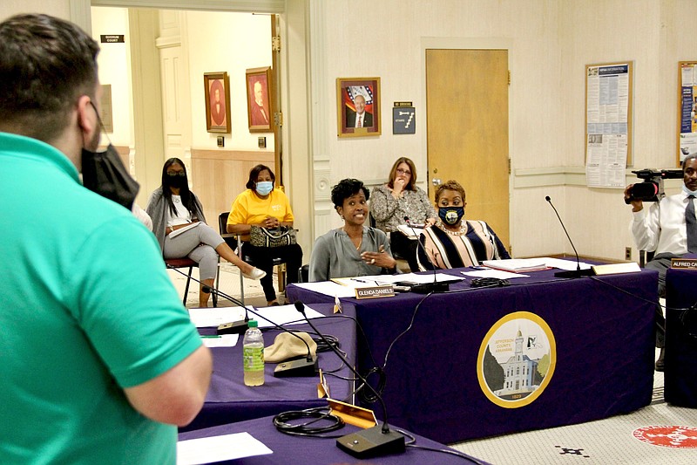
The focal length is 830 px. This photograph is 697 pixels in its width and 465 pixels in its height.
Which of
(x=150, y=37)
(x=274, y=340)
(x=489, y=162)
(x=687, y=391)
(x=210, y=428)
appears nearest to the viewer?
(x=210, y=428)

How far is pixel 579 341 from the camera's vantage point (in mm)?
3857

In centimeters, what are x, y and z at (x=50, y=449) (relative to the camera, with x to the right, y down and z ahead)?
(-34, 25, 95)

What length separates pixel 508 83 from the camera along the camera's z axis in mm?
7840

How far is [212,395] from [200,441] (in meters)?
0.52

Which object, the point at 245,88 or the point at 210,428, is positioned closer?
the point at 210,428

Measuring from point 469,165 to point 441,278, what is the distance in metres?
3.91

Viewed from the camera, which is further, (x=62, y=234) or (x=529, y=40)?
(x=529, y=40)

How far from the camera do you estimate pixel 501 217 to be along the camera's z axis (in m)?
7.91

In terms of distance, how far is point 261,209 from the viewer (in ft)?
21.3

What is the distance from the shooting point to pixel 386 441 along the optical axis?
161cm

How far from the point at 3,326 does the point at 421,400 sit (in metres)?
2.75

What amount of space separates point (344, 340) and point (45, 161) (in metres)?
1.88

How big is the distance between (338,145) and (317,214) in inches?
23.9

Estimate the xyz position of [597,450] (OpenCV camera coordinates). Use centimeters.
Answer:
(106, 93, 357)

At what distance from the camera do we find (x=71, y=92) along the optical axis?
0.98 m

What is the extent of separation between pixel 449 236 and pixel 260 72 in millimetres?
3837

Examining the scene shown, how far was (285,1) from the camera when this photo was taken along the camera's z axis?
6.89 m

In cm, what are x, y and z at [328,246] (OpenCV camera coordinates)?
(-11, 7, 445)

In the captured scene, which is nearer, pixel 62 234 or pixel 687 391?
pixel 62 234

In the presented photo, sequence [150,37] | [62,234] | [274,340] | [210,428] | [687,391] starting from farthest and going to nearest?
[150,37] → [687,391] → [274,340] → [210,428] → [62,234]

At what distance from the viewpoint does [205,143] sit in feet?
30.3

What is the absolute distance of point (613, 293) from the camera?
12.9 feet
